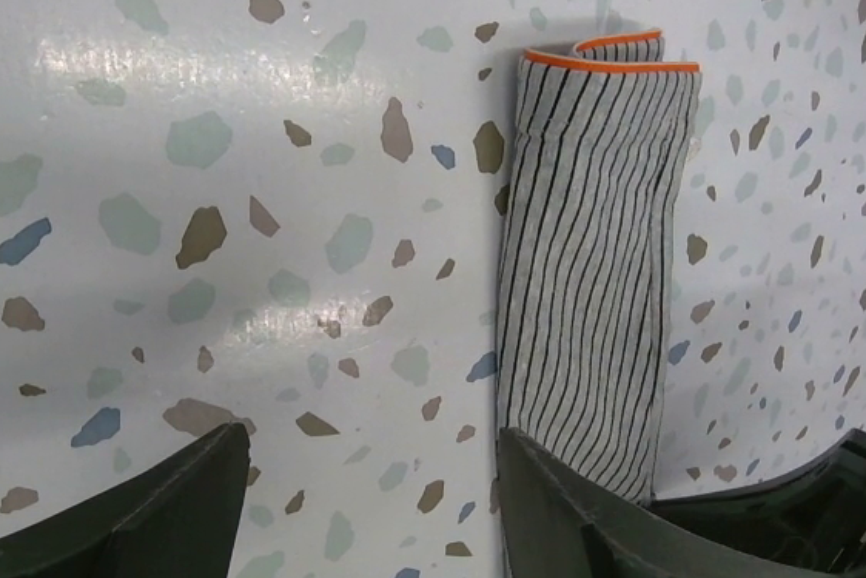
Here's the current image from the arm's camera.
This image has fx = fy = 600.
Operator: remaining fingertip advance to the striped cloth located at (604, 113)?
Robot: 0.140 m.
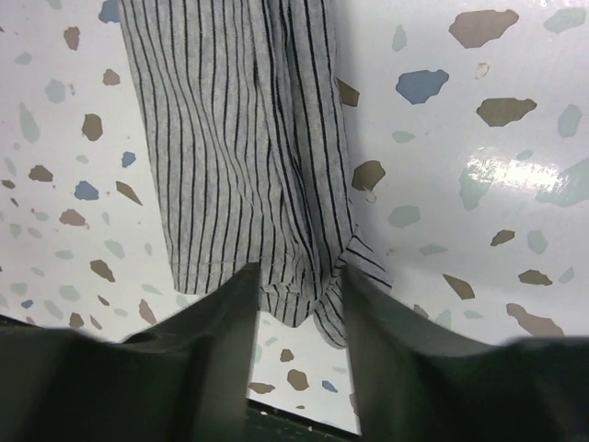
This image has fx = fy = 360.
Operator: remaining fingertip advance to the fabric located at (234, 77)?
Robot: 0.061 m.
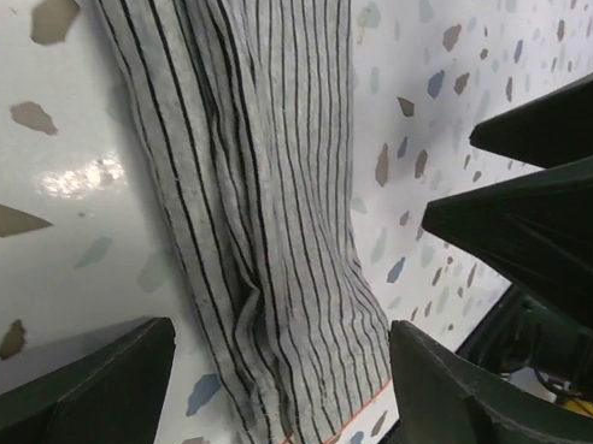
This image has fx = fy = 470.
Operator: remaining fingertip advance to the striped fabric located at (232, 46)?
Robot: 0.043 m.
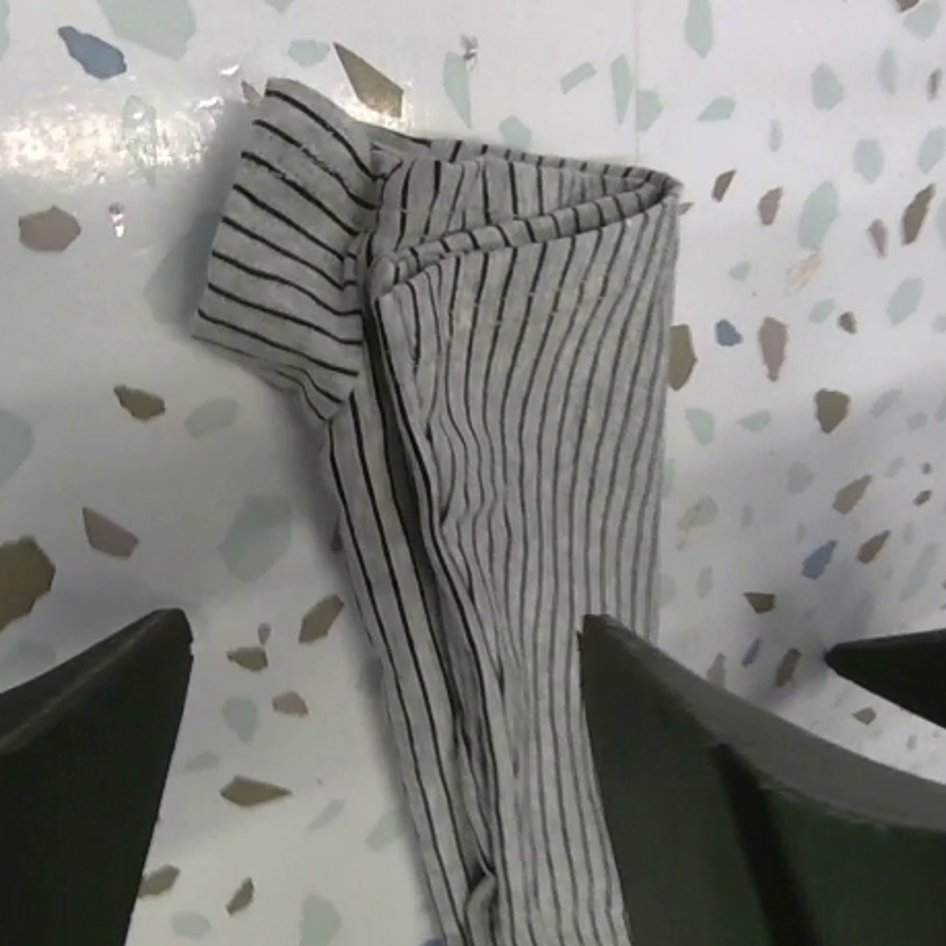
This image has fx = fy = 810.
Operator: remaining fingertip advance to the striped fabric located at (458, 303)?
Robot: 0.068 m.
